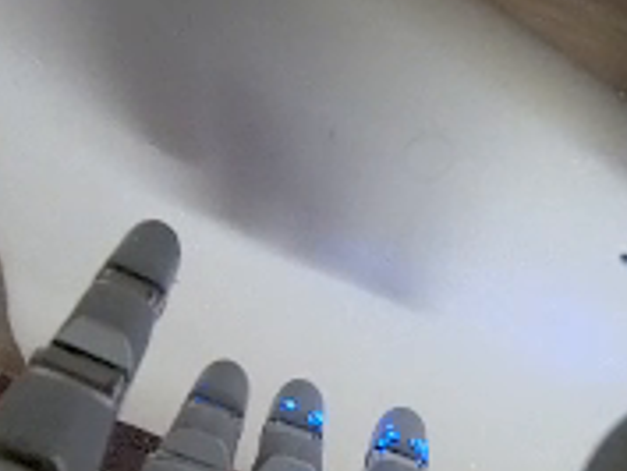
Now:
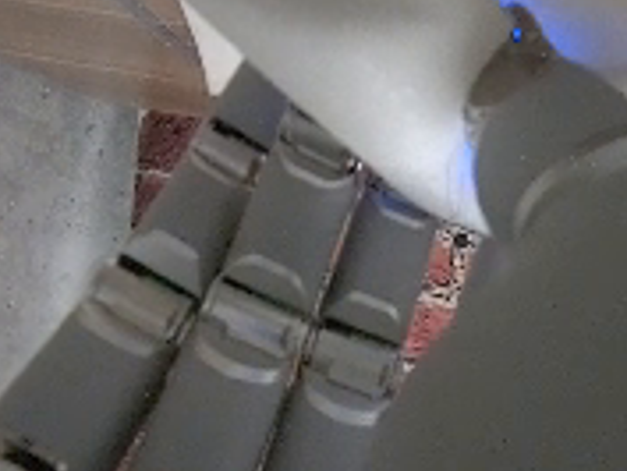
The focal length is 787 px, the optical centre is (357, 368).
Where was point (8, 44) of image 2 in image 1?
out of view
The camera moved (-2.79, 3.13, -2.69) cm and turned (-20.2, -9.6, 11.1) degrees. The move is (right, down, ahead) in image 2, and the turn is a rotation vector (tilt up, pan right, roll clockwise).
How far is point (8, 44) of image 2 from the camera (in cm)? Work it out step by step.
Same point in image 1: out of view, so can't triangulate
Depth ≈ 67.1 cm
